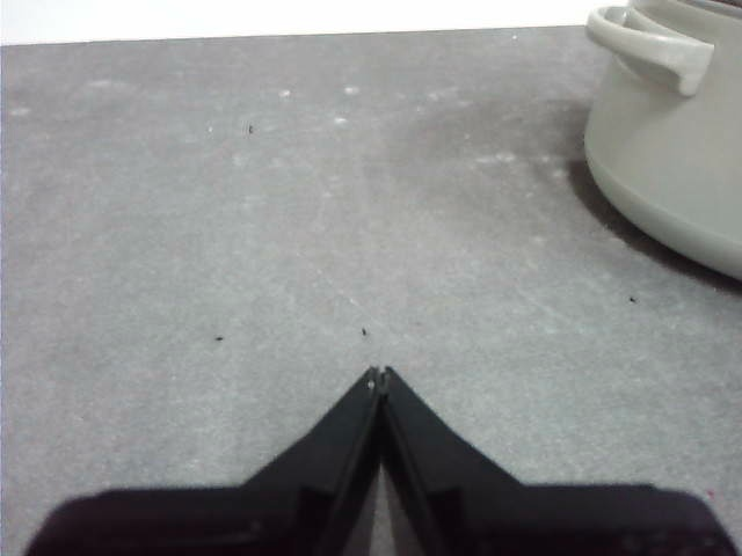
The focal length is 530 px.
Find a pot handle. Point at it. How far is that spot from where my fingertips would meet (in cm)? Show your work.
Where the fingertips would meet: at (379, 384), depth ≈ 13.3 cm
Pot handle: at (632, 35), depth ≈ 24.9 cm
Ahead = object depth - fingertip depth = 24.9 - 13.3 = 11.6 cm
Right of the fingertips ≈ 11.9 cm
Down from the fingertips ≈ -14.2 cm
Total distance = √(ahead² + right² + down²) = √(11.6² + 11.9² + (-14.2)²) = 21.9 cm
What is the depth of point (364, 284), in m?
0.29
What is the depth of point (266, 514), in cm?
5.4
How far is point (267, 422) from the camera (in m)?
0.23
